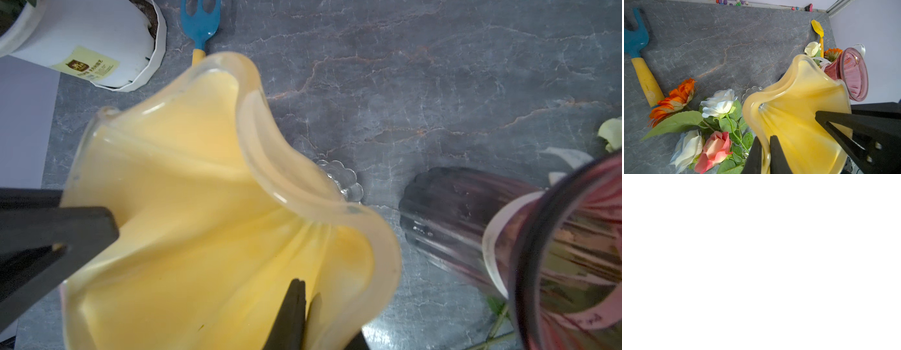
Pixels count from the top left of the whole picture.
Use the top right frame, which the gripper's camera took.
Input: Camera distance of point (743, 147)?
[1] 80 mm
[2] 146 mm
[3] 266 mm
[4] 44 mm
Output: [3]
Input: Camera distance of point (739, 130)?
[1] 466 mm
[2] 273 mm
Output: [2]
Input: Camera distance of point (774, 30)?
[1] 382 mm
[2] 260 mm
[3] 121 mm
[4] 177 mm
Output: [1]
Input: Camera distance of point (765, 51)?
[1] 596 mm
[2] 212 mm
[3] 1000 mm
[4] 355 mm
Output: [4]
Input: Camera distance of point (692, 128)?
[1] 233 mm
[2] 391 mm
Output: [1]
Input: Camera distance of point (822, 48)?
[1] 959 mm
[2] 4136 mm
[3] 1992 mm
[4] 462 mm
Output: [4]
